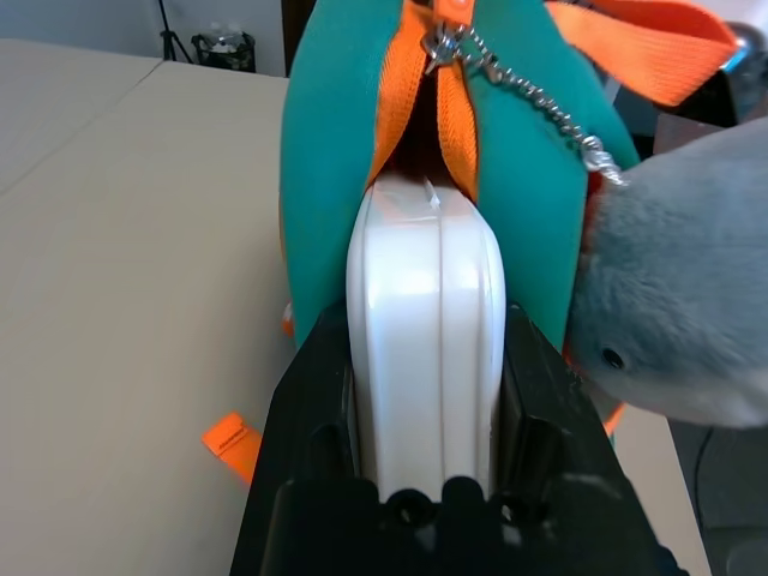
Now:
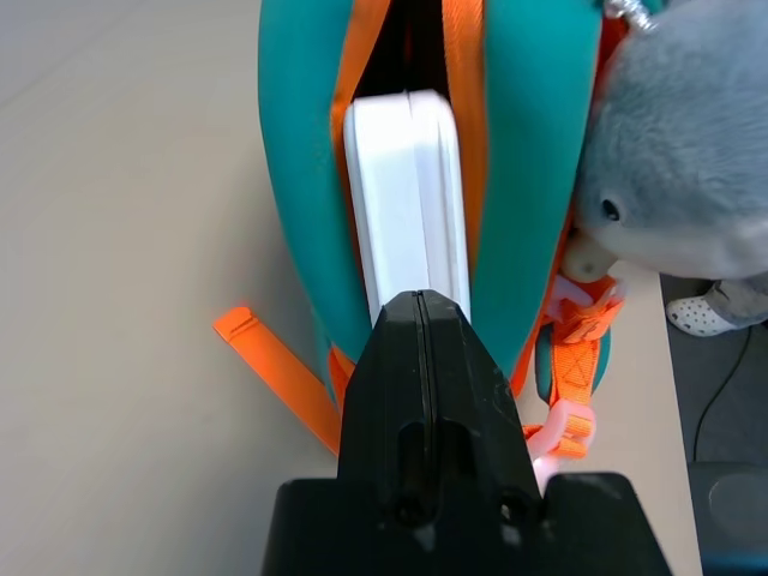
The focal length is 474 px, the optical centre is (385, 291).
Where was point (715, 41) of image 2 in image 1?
[693, 198]
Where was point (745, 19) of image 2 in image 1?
[716, 178]
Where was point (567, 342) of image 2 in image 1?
hidden
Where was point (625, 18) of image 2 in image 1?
[600, 173]
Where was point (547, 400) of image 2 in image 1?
hidden
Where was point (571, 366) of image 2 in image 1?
hidden
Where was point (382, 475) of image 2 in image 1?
on the gripper
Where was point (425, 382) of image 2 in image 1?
on the gripper
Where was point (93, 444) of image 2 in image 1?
out of view
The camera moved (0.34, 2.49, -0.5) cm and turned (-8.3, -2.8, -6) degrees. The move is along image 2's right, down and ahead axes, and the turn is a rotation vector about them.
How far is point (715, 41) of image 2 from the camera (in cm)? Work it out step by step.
In image 1: (693, 198)
Lens distortion: small
With the camera's turn undone = (693, 198) rotated by (8.3, 2.8, 6) degrees = (752, 157)
Disparity in y = 157 - 41 = 116 px
Pixels from centre = 157 - 291 = -134 px
Depth = (focal length · move down - pixels from centre · move ahead) / disparity = (474 · 2.49 - (-134) · (-0.5)) / 116 = (1180.26 - 67) / 116 = 1113.26 / 116 = 9.6 cm
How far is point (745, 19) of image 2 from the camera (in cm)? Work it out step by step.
In image 1: (716, 178)
Lens distortion: small
With the camera's turn undone = (716, 178) rotated by (8.3, 2.8, 6) degrees = (782, 137)
Disparity in y = 137 - 19 = 118 px
Pixels from centre = 137 - 291 = -154 px
Depth = (focal length · move down - pixels from centre · move ahead) / disparity = (474 · 2.49 - (-154) · (-0.5)) / 118 = (1180.26 - 77) / 118 = 1103.26 / 118 = 9.3 cm
